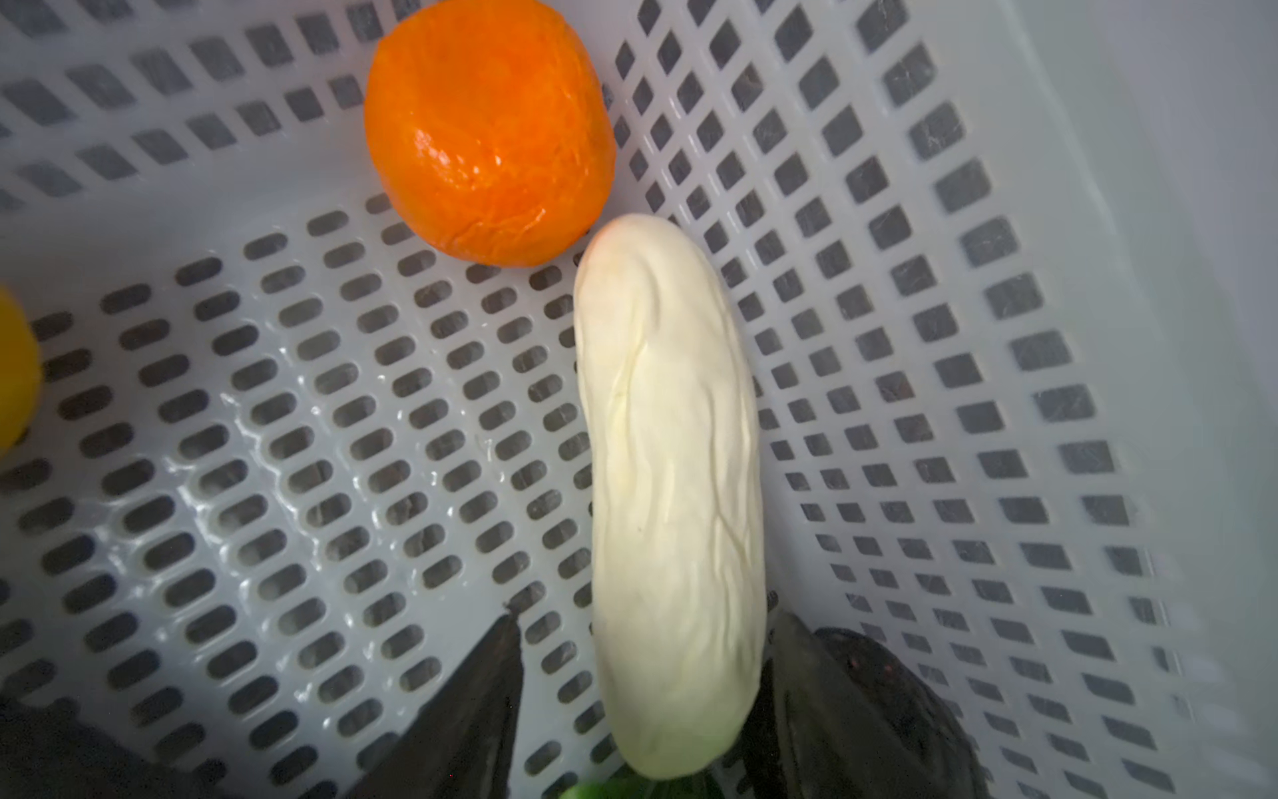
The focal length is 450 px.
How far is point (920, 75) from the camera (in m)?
0.080
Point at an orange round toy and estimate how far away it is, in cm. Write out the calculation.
Position in the image: (486, 118)
Edges: (366, 133), (611, 133)
Apparent size = 611 - 366 = 245 px
True size ~ 5.4 cm
Distance from the camera = focal length * true size / apparent size = 450 * 5.4 / 245 = 9.9 cm
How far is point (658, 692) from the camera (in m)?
0.097
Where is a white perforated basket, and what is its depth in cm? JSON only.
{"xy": [295, 478], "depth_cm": 12.2}
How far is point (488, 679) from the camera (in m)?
0.074
